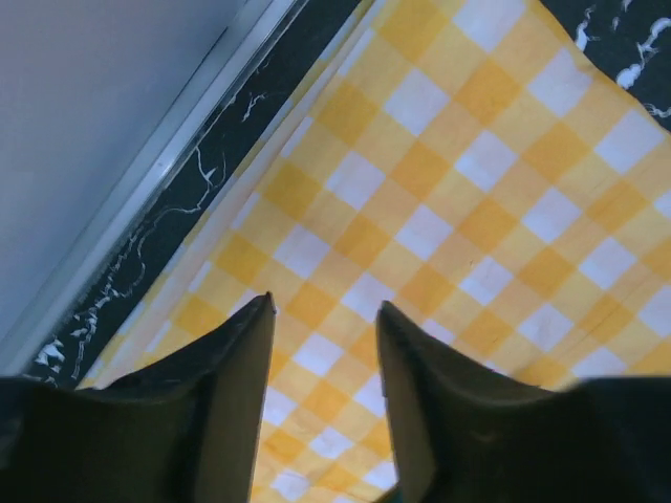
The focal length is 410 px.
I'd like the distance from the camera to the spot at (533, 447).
Estimated at 43 mm.

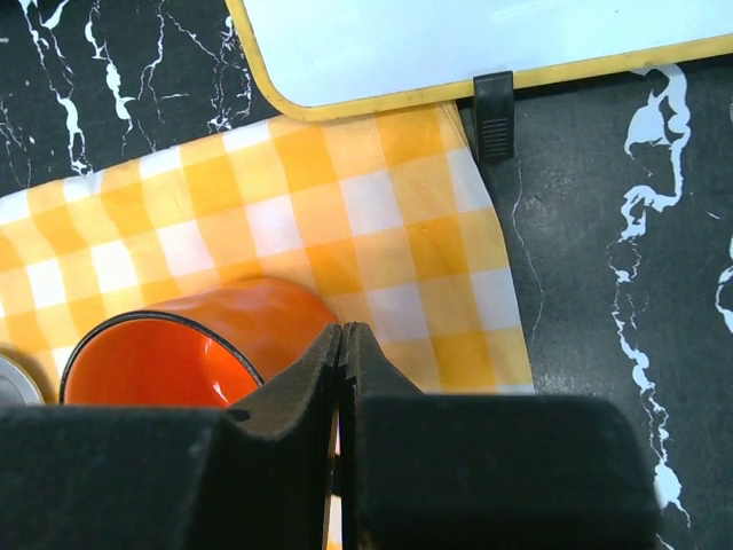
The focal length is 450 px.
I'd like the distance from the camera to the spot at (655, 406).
Estimated at 192 mm.

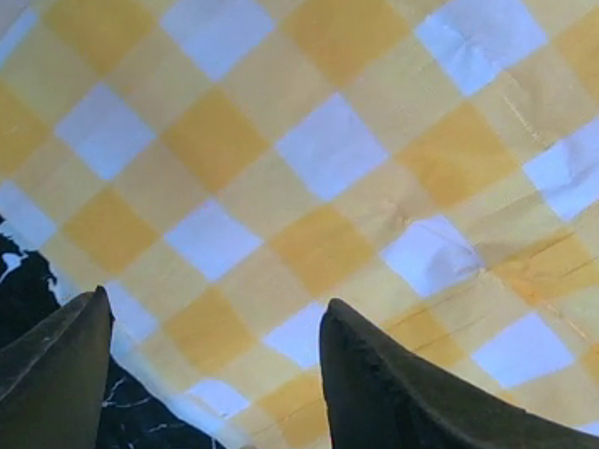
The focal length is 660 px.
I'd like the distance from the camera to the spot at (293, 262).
Estimated at 221 mm.

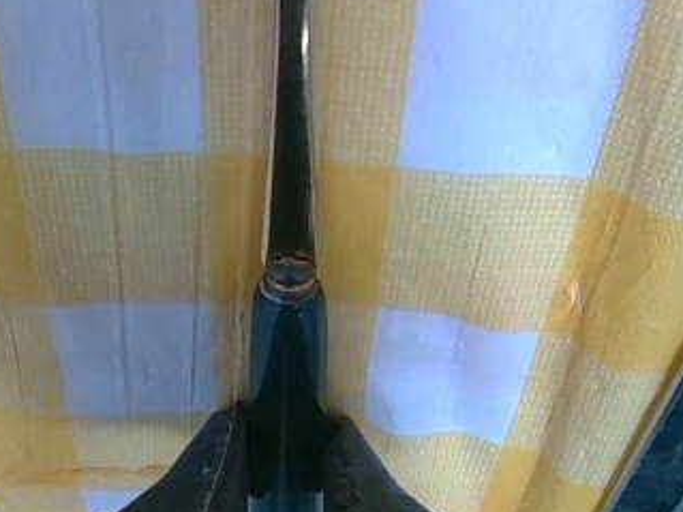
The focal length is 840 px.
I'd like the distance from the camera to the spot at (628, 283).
Estimated at 115 mm.

